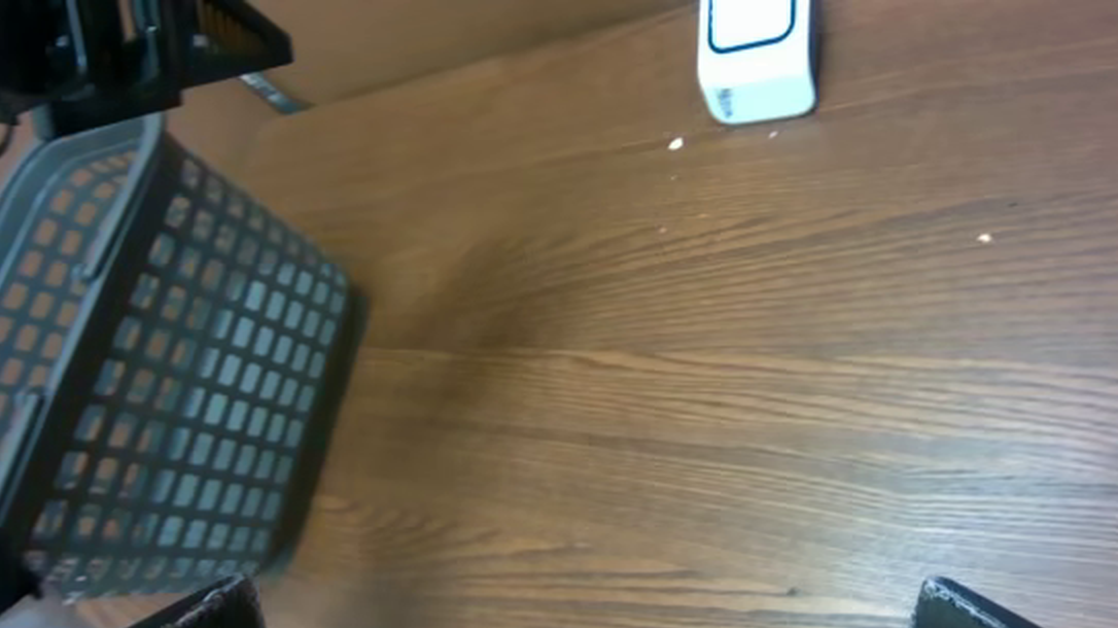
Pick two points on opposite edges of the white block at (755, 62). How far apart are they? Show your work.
Actual span ≈ 9.3 cm
Edges: (699, 62), (816, 62)
Span in pixels = 816 − 699 = 117 px
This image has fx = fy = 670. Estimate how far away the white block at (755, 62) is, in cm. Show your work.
Distance from the camera = focal length × actual span ÷ span in pixels = 670 × 9.3 ÷ 117 = 53.3 cm
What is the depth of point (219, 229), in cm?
57.7
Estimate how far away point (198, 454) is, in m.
0.579
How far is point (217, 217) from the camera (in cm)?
57.7
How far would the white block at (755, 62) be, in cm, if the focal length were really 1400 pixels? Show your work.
Distance from the camera = focal length × actual span ÷ span in pixels = 1400 × 9.3 ÷ 117 = 111.3 cm
